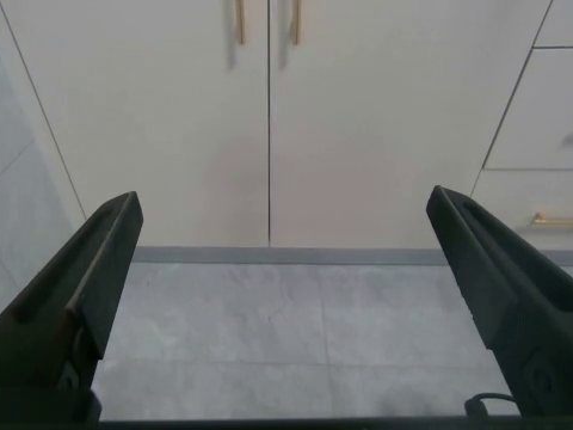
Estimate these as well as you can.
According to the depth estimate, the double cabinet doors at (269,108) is 69.3 centimetres from the camera.
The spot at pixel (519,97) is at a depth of 69.9 centimetres.
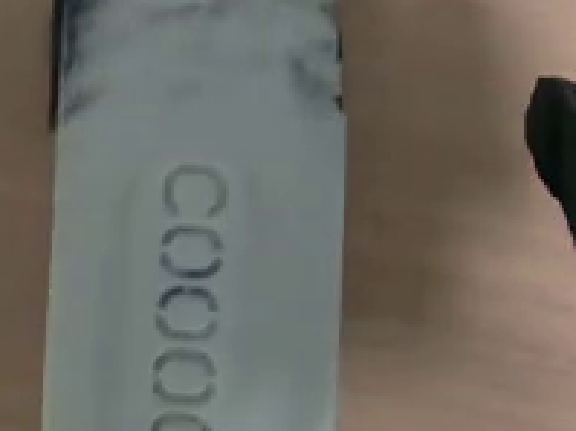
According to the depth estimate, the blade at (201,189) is 15.1 centimetres from the camera.
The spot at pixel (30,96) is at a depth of 16.1 centimetres.
